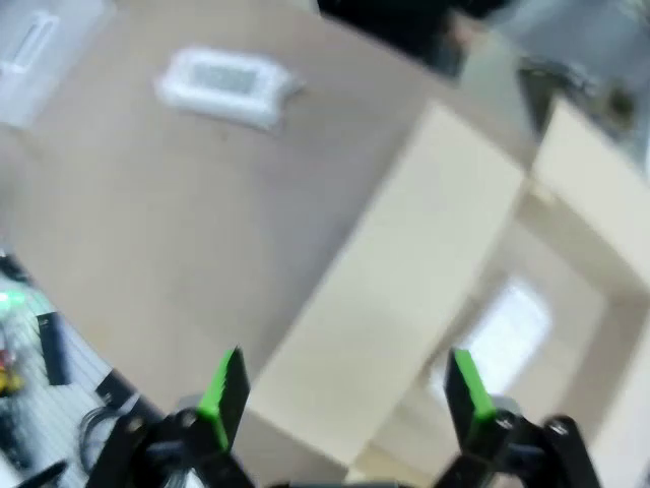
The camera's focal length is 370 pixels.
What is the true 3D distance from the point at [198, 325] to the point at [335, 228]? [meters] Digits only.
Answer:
0.214
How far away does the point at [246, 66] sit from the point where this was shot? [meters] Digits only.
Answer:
0.422
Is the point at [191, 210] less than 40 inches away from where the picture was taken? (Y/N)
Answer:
Y
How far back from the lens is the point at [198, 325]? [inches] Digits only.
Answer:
17.6
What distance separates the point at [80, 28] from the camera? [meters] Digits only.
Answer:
0.456
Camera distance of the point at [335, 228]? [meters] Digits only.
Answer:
0.452
